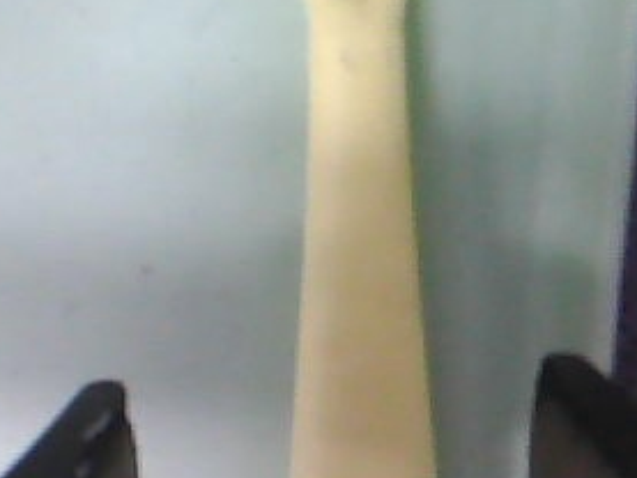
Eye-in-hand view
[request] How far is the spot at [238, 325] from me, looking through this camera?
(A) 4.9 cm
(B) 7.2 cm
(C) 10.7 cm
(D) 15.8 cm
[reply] D
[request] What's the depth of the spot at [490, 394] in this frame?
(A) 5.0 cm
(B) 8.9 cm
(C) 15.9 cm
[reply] C
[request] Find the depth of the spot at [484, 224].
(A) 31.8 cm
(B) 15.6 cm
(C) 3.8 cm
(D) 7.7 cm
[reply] B
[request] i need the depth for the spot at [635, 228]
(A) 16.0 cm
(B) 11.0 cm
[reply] A
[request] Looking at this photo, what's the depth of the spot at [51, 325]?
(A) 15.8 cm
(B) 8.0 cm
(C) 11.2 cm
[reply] A
